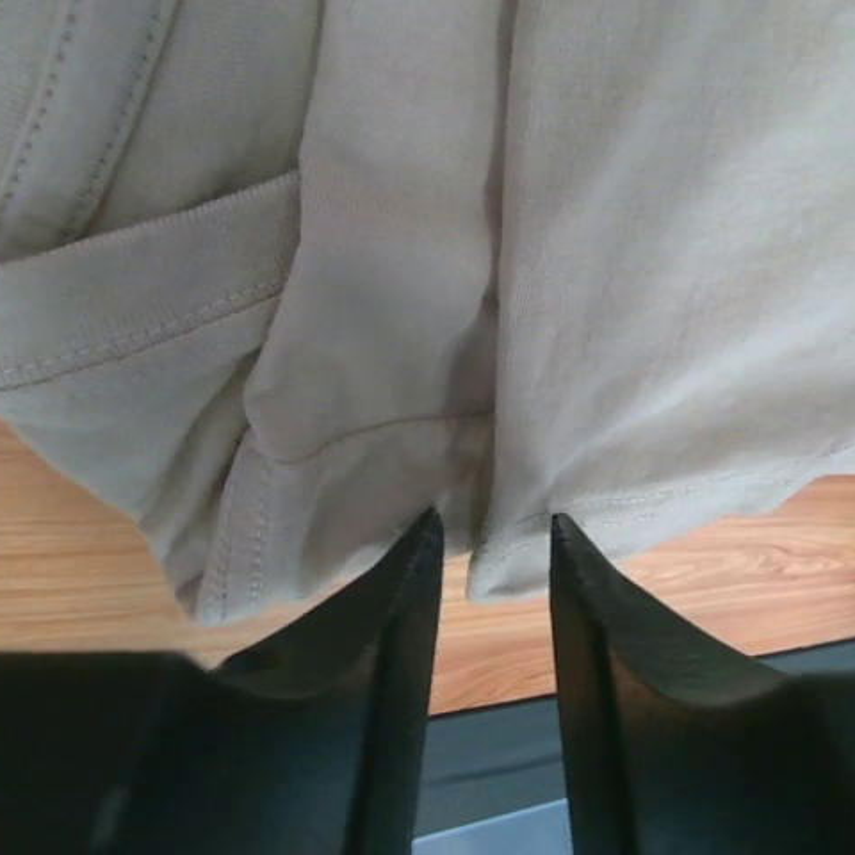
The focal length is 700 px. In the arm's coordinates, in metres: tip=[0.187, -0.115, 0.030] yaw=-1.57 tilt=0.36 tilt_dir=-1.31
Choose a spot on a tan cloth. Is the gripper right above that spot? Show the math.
Tan cloth: at (643, 266)
Spot straight below the gripper: (494, 528)
Gap right in the image ≈ 0.031 m
Gap up in the image ≈ 0.052 m
Image right, in the arm's axes = (cos(yaw), sin(yaw)) = (cos(-1.57), sin(-1.57)) = (0.001, -1.000)
Image up, in the arm's axes = (-sin(yaw), cos(yaw)) = (1.000, 0.001)
Move = gap right × image right + gap up × image up = 0.031 × (0.001, -1.000) + 0.052 × (1.000, 0.001) = (0.052, -0.031) m
Goal = tip + move = (0.187, -0.115) + (0.052, -0.031) = (0.239, -0.146) m
Distance to move = √(0.052² + (-0.031)²) = 0.061 m
Lined up (within 0.02 m)? 0.061 ≥ 0.02, so no
